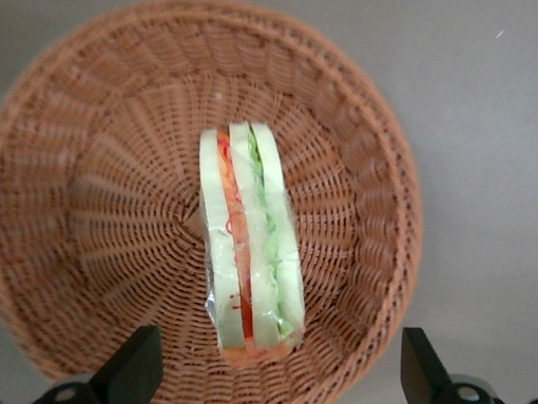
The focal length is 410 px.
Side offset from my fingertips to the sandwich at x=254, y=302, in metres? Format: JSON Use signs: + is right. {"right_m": -0.018}
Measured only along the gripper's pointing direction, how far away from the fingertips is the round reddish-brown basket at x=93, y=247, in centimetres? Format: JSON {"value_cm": 14.8}
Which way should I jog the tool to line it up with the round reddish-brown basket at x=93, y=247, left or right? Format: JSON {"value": "left"}
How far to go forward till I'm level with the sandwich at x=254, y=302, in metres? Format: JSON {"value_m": 0.045}
